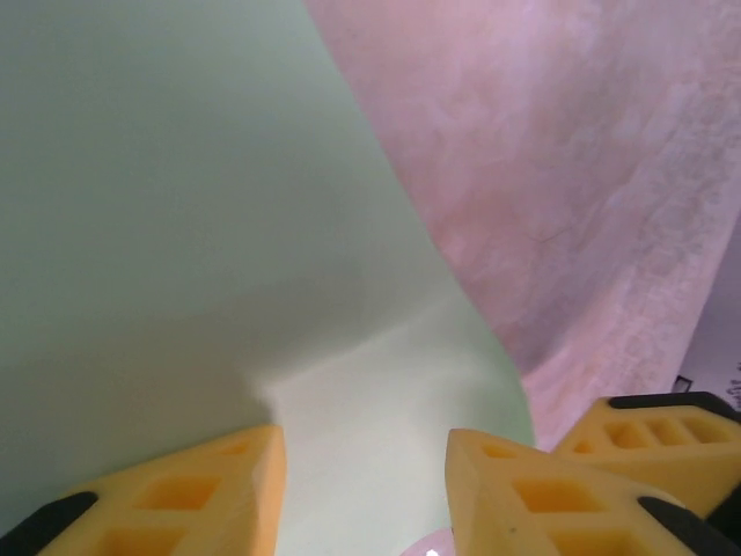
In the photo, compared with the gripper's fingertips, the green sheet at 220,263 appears higher.
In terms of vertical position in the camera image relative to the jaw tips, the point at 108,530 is further down.
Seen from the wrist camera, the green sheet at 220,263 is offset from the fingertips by 3 centimetres left.
